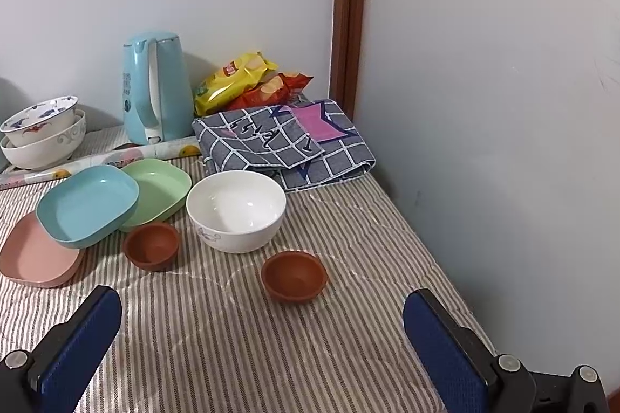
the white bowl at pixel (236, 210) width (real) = 118 mm
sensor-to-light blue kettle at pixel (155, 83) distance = 535 mm
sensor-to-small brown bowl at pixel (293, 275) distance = 374 mm
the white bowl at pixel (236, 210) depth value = 445 mm
